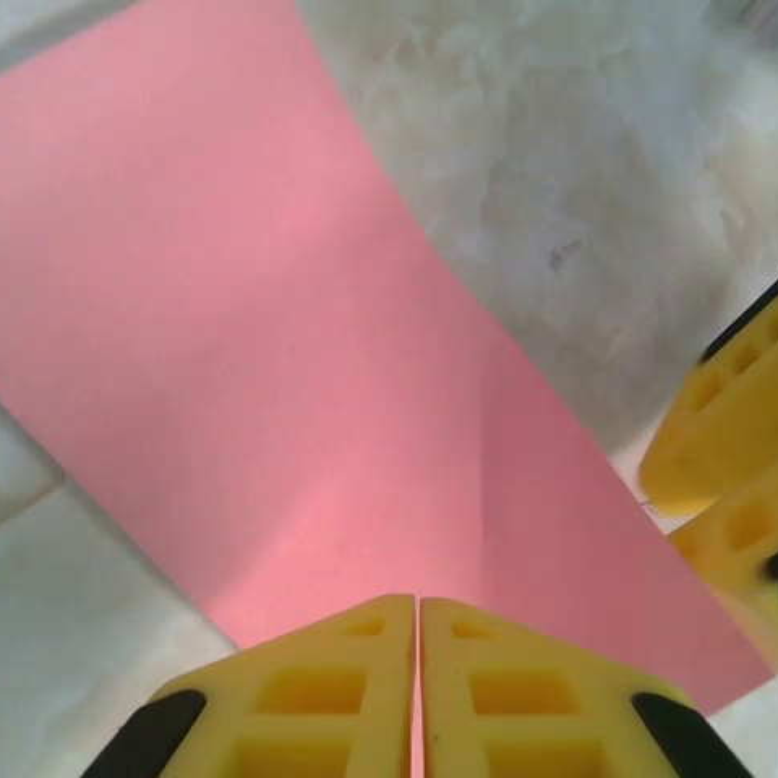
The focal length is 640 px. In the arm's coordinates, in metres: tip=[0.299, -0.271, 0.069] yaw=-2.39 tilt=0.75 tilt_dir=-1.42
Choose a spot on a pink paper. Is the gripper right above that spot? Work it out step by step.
Pink paper: pixel (167, 250)
Where the gripper would land: (302, 578)
Offset right in the image ≈ -0.033 m
Offset up in the image ≈ 0.070 m
Image right, in the arm's axes = (cos(yaw), sin(yaw)) = (cos(-2.39), sin(-2.39)) = (-0.731, -0.683)
Image up, in the arm's axes = (-sin(yaw), cos(yaw)) = (0.683, -0.731)
Move = offset right × image right + offset up × image up = -0.033 × (-0.731, -0.683) + 0.070 × (0.683, -0.731) = (0.072, -0.029) m
Goal = tip + move = (0.299, -0.271) + (0.072, -0.029) = (0.371, -0.300) m
Distance to move = √(0.072² + (-0.029)²) = 0.078 m
Lined up (within 0.02 m)? 0.078 ≥ 0.02, so no
